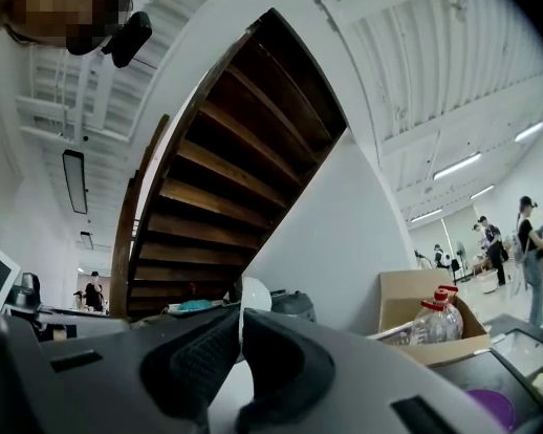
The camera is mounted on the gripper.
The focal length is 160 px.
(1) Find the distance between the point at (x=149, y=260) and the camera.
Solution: around 3.2 feet
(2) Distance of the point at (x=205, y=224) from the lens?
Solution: around 4.2 feet
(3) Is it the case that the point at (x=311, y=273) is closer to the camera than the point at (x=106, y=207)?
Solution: yep
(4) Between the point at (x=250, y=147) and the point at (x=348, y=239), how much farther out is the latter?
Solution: around 0.9 feet
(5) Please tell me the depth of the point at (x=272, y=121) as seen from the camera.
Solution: around 3.5 feet
